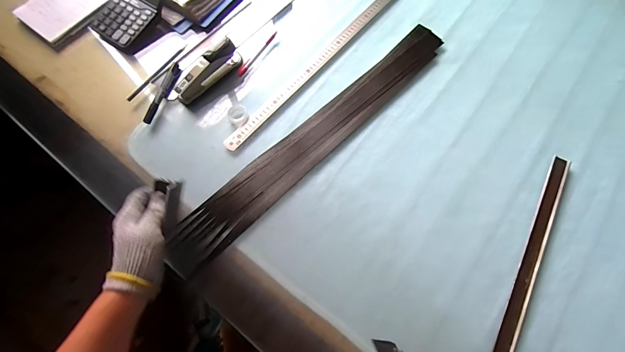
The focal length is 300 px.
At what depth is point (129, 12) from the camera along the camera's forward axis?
0.624 m

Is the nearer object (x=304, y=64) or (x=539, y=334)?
(x=539, y=334)

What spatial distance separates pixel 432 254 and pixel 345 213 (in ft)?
0.518

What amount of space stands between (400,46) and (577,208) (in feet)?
1.451

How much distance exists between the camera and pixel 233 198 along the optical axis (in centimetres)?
51.3

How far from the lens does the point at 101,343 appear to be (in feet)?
1.025

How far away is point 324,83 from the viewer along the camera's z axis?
0.606 meters

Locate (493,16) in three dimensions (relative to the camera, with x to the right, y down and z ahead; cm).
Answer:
(41.3, -36.3, 68.3)

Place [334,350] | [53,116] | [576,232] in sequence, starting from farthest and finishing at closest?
1. [53,116]
2. [576,232]
3. [334,350]

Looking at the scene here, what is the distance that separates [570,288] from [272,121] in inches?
22.54

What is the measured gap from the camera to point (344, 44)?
64.2 centimetres

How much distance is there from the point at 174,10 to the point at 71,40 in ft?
0.794

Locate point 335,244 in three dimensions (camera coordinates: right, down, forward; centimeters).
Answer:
(3.8, 11.5, 50.1)

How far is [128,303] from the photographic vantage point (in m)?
0.332

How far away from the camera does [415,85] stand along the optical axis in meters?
0.612

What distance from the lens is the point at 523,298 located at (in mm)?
462

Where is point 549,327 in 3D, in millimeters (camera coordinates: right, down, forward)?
(360, 230, 454)

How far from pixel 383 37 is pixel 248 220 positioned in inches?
18.71

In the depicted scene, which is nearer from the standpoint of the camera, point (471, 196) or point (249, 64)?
point (471, 196)

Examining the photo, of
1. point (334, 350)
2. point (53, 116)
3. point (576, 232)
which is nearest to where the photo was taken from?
point (334, 350)

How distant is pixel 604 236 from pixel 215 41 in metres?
0.807

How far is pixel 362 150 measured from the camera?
0.562m
